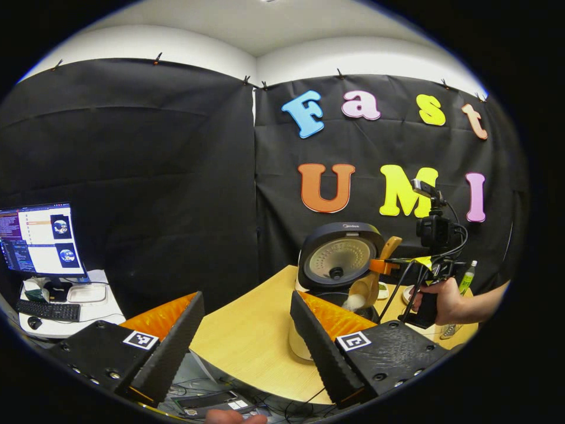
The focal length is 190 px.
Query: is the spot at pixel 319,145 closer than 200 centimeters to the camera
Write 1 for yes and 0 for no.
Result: 1
